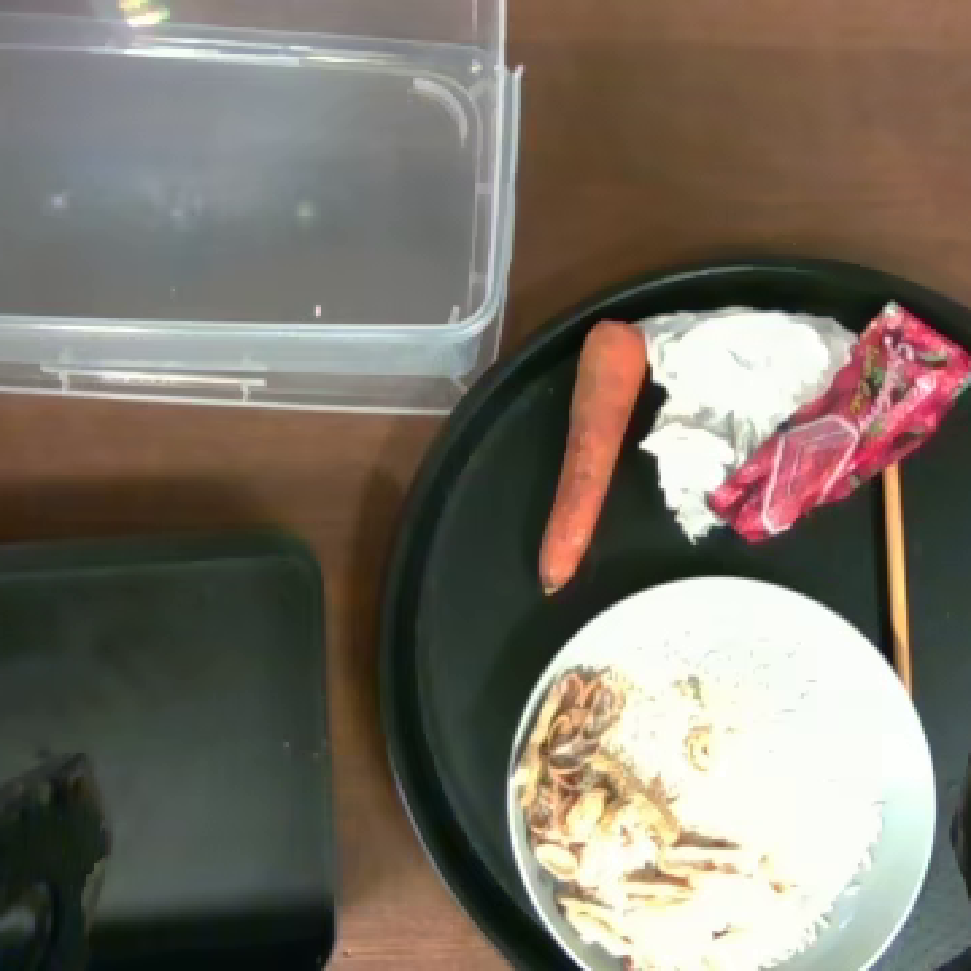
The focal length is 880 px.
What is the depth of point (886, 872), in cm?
38.6
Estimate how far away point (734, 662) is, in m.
0.399
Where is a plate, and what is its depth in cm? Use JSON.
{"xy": [902, 729], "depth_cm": 38.9}
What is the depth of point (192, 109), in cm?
43.7
